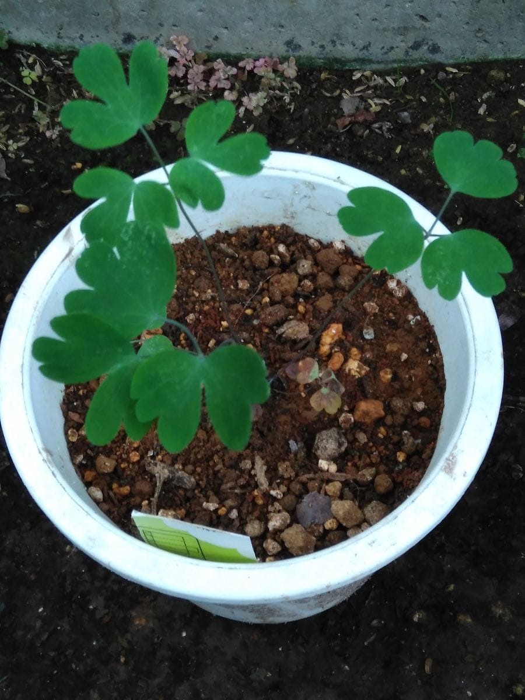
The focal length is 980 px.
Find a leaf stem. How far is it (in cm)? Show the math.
Pixel: (199, 238)
Edges: (142, 126), (238, 340)
Span in pixels = sqrt((238 - 142)^2 + (340 - 126)^2) = 235 px
Real span: about 8.9 cm
Distance = focal length * real span / span in pixels = 980 * 8.9 / 235 = 37.1 cm
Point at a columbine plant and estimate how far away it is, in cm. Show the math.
Pixel: (148, 248)
Edges: (36, 339), (515, 185)
Span in pixels = sqrt((515 - 36)^2 + (339 - 185)^2) = 503 px
Real span: about 17.3 cm
Distance = focal length * real span / span in pixels = 980 * 17.3 / 503 = 33.7 cm
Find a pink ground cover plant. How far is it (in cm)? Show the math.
Pixel: (230, 79)
Edges: (169, 69), (300, 88)
Span in pixels = sqrt((300 - 169)^2 + (88 - 69)^2) = 132 px
Real span: about 7.9 cm
Distance = focal length * real span / span in pixels = 980 * 7.9 / 132 = 58.7 cm
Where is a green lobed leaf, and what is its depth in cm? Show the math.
Pixel: (185, 391)
Edges: (133, 396), (269, 388)
Span in pixels = sqrt((269 - 133)^2 + (396 - 388)^2) = 136 px
Real span: about 4.5 cm
Distance = focal length * real span / span in pixels = 980 * 4.5 / 136 = 32.4 cm
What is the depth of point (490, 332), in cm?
37.2
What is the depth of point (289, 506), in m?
0.397
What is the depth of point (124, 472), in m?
0.406
